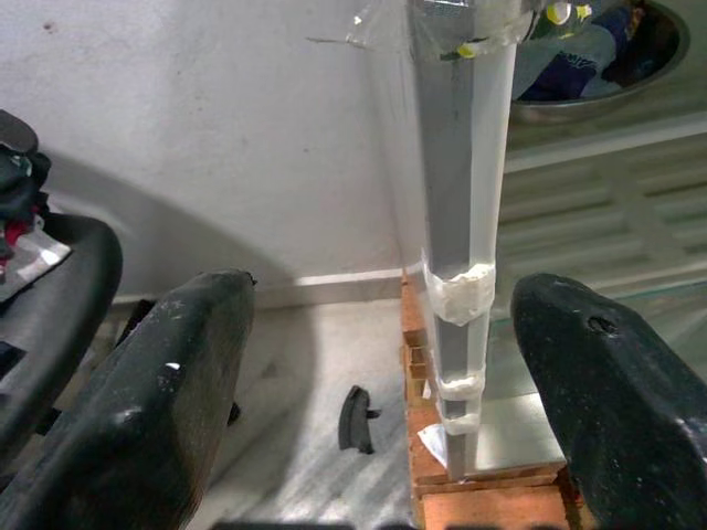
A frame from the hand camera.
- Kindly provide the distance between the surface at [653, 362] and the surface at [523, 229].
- A straight line from the surface at [653, 362] to the surface at [523, 229] would be 39.7 centimeters long.
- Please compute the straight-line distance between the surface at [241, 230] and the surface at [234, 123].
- Measured point to point, the surface at [241, 230] and the surface at [234, 123] are 23.9 centimeters apart.
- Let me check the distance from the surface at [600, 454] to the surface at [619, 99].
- The direct distance between the surface at [600, 454] and the surface at [619, 99] works out to 27.6 centimeters.
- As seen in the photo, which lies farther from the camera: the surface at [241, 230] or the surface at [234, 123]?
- Comparing the surface at [241, 230] with the surface at [234, 123], the object at greater depth is the surface at [241, 230].
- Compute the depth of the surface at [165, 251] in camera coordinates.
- The surface at [165, 251] is at a depth of 90.3 centimeters.
